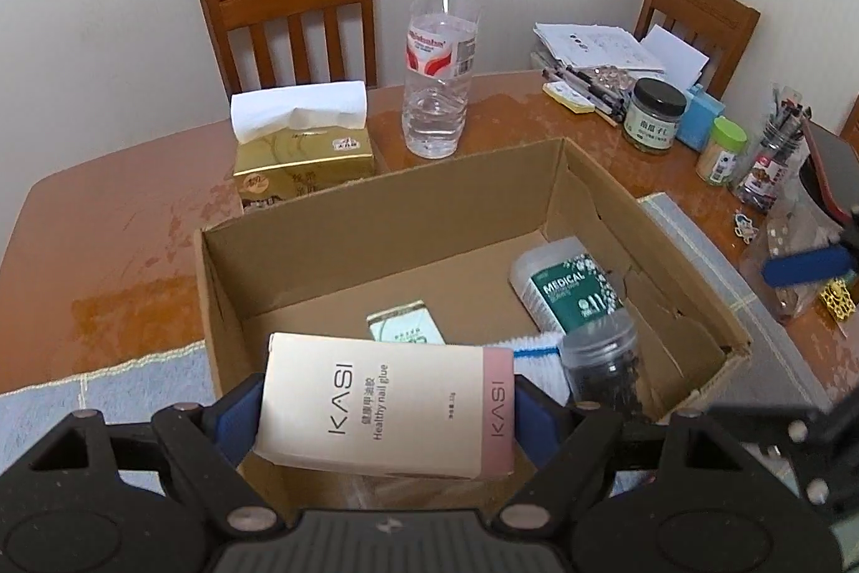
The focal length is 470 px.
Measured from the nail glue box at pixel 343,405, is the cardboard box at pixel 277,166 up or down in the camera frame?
Up.

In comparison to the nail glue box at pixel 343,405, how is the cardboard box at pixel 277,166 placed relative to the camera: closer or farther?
Farther.

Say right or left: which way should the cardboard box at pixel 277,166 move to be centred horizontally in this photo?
Right.

